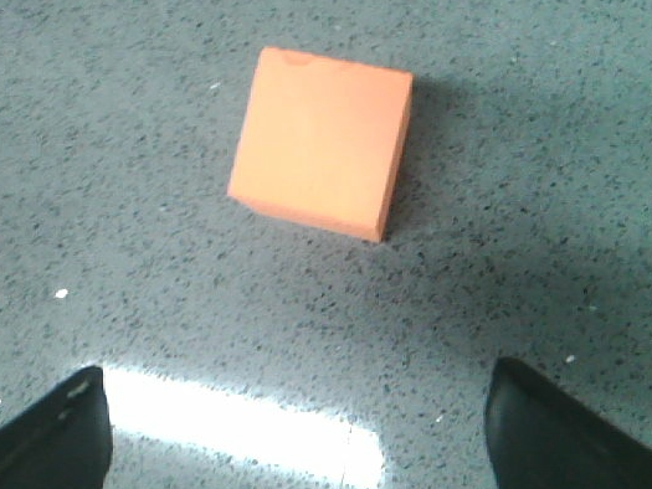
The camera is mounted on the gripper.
Need depth of the surface at 312,165 from the camera. (Unit: inches)
9.1 in
Between the surface at 517,80 and the surface at 619,195, what's the distance, in inches?
2.7 in
Tell me how far into the scene the surface at 441,238 sits, measured from the camera. (Unit: inches)
11.2 in
Tell me the distance from the viewpoint to the surface at 473,366. (Unit: inches)
10.9 in
Can you tell how far the surface at 619,195 is from the camera, in inches?
11.0 in
From the surface at 118,283, how far is the surface at 441,238, in inches?
6.2 in
Estimate the camera's range to the surface at 118,283. (Unit: inches)
11.7 in
How far back from the lens is the surface at 517,80, in inches?
11.4 in
